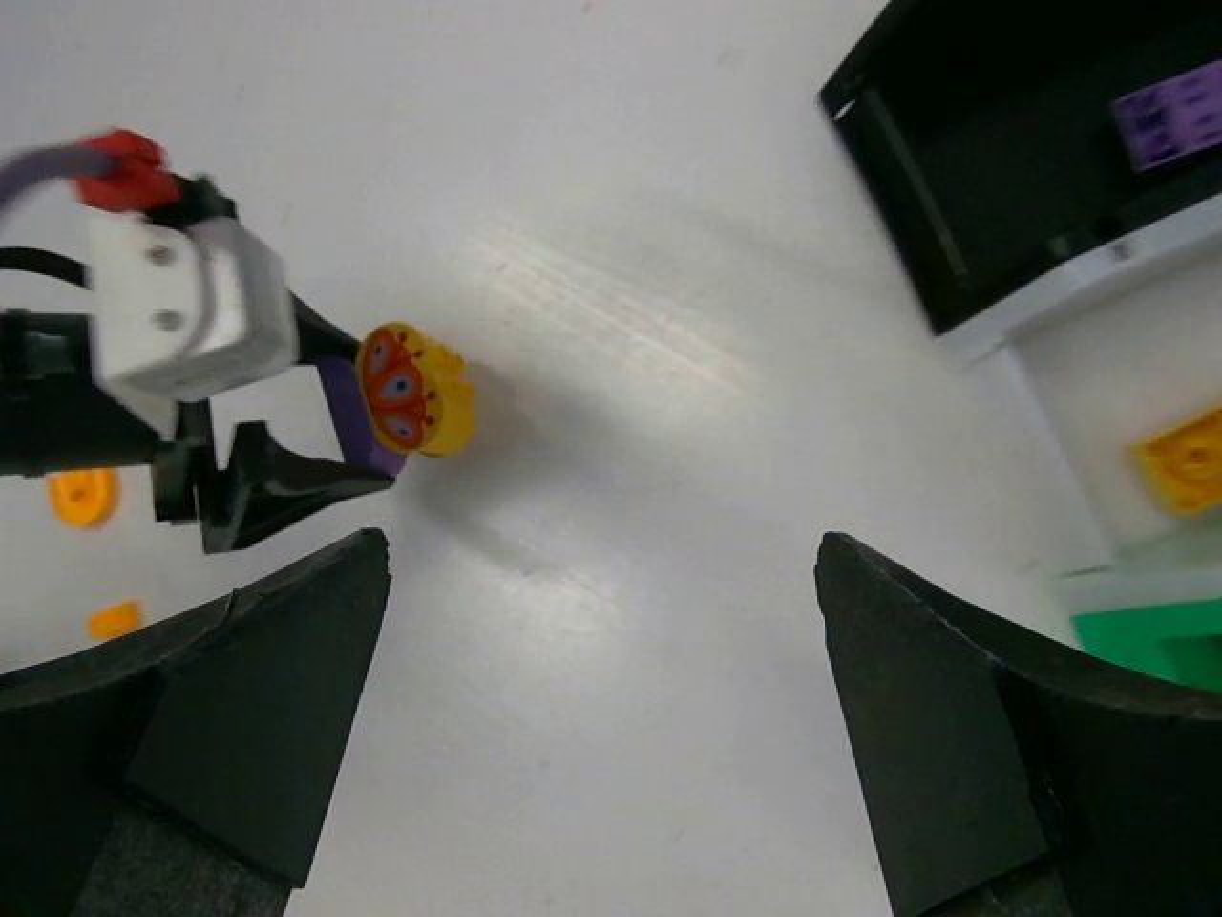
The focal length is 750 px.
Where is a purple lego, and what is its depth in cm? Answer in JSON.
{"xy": [1169, 115], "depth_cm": 29.3}
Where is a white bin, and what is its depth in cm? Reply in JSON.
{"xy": [1117, 362], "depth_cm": 31.1}
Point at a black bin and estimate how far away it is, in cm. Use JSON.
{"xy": [993, 211], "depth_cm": 32.8}
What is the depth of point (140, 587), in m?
0.465
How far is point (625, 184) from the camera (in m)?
0.381
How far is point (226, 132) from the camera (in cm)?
46.0
